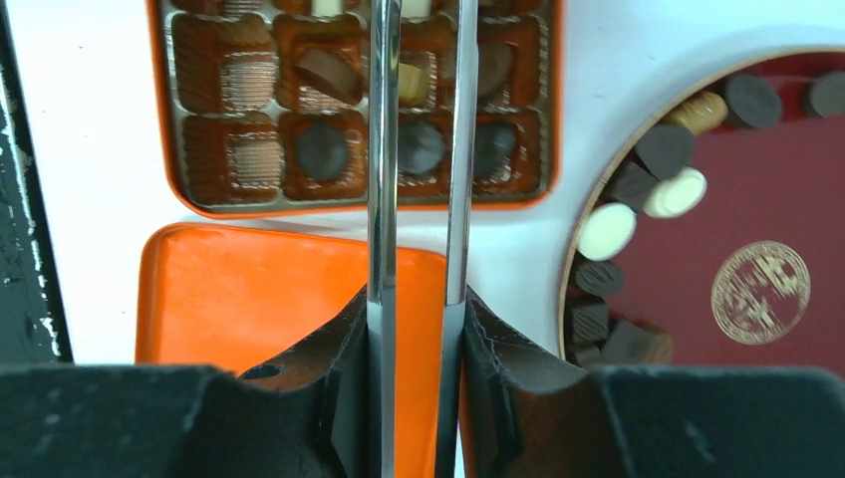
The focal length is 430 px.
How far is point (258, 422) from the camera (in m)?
0.044
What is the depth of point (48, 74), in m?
0.231
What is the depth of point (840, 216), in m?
0.280
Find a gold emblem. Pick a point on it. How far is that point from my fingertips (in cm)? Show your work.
Where the fingertips would meet: pixel (415, 289), depth ≈ 15.0 cm
Gold emblem: pixel (761, 284), depth ≈ 28.4 cm
Ahead = object depth − fingertip depth = 28.4 − 15.0 = 13.4 cm
Right of the fingertips ≈ 22.9 cm
Down from the fingertips ≈ 1.2 cm
Straight-line distance = √(ahead² + right² + down²) = √(13.4² + 22.9² + 1.2²) = 26.6 cm
